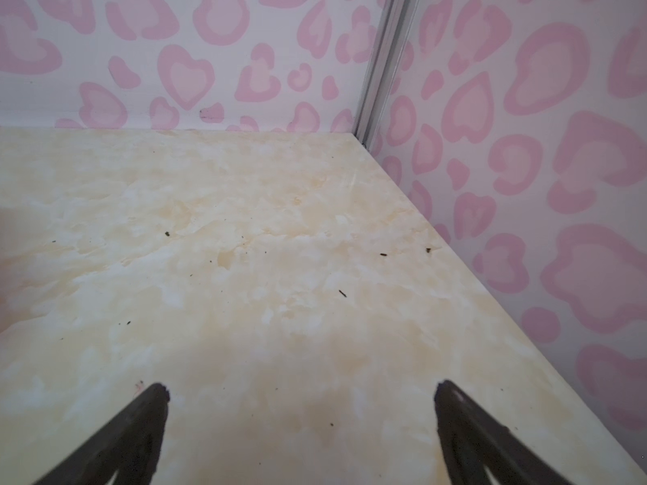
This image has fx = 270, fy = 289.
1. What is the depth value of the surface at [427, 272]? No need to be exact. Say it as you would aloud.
two hundred seventy-nine millimetres
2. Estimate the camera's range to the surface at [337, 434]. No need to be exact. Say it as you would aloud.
one hundred sixty-five millimetres
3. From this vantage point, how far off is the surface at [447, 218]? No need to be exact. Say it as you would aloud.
three hundred ninety-four millimetres
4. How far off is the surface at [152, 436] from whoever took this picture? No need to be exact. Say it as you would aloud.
eighty millimetres
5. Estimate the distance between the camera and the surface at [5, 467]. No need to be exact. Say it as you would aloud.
one hundred nineteen millimetres
